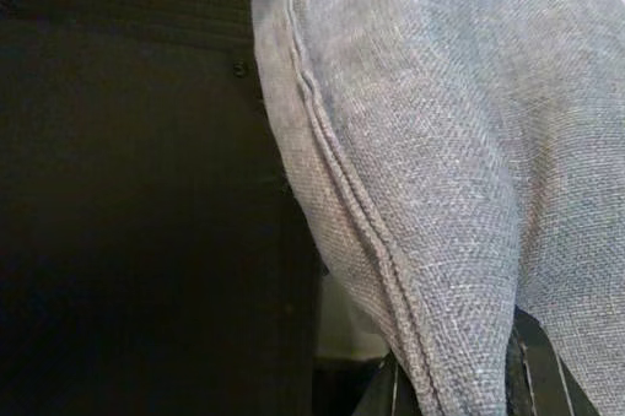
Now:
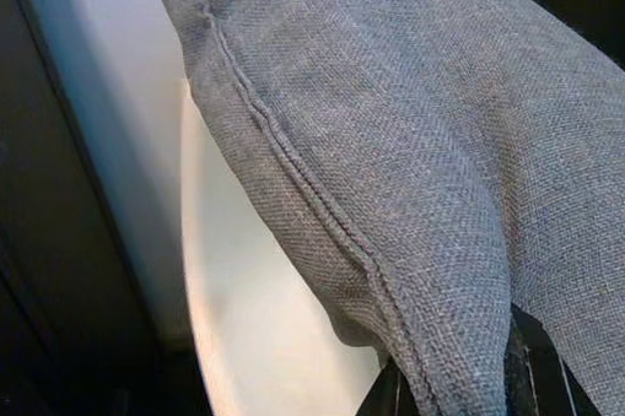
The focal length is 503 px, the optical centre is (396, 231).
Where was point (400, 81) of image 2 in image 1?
moved
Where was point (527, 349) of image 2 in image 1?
on the gripper
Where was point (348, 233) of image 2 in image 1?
moved
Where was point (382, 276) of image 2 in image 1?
moved
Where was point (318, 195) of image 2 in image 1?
moved
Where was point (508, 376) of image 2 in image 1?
on the gripper
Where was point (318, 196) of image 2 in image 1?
moved
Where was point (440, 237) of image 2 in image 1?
moved
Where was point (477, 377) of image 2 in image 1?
moved
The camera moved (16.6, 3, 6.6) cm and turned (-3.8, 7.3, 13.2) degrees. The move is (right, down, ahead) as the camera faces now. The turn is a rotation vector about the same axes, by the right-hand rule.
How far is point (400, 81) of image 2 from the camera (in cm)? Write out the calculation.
Match in image 1: it moved, so can't triangulate
Estimated depth ≈ 11.4 cm
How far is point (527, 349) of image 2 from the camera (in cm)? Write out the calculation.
Match in image 1: it moves with the camera, so can't triangulate
Estimated depth ≈ 7.8 cm
